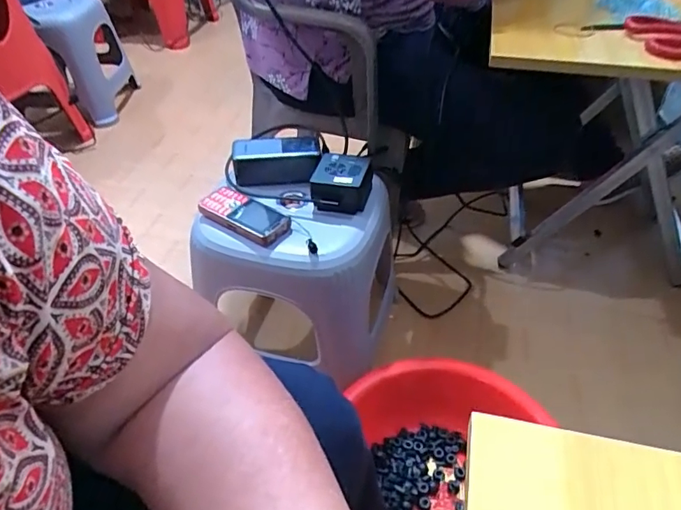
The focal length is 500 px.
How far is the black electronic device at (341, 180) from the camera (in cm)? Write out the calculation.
Edge pixels: (309, 182), (372, 182)
Real span: about 8.8 cm
Span in the image = 372 - 309 = 63 px
Depth = focal length * real span / span in the image = 500 * 8.8 / 63 = 69.8 cm
